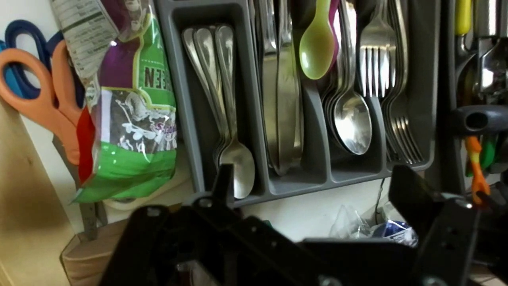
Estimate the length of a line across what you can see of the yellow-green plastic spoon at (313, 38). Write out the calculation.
Physical size ≈ 3.2 cm
Edges: (301, 37), (334, 41)
Size in the image = √((334 - 301)² + (41 - 37)²) = 33 px
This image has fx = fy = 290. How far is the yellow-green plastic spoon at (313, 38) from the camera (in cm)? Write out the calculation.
Depth = focal length · physical size / size in the image = 290 · 3.2 / 33 = 28.1 cm
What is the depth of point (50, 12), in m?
0.26
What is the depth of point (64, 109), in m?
0.26
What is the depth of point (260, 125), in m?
0.28
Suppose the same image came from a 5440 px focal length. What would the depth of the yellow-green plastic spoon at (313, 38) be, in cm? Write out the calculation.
Depth = focal length · physical size / size in the image = 5440 · 3.2 / 33 = 527.5 cm
